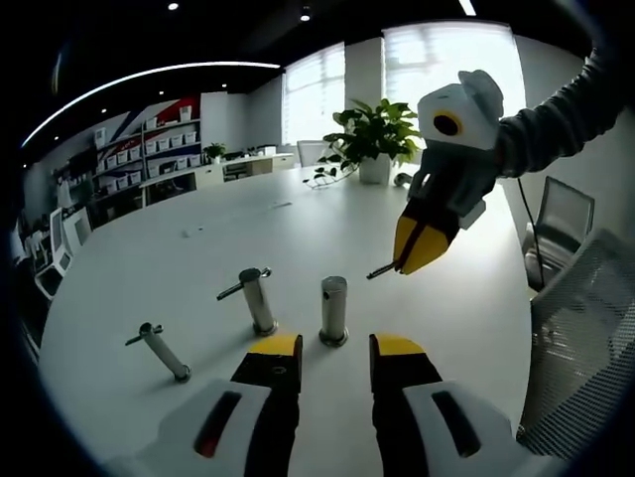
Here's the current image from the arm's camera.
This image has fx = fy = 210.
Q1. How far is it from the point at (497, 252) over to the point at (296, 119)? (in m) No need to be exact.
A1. 4.2 m

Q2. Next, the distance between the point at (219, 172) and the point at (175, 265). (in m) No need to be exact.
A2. 2.8 m

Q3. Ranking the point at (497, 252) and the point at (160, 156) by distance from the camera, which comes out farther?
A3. the point at (160, 156)

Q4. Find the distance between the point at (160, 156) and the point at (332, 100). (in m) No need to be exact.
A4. 4.0 m

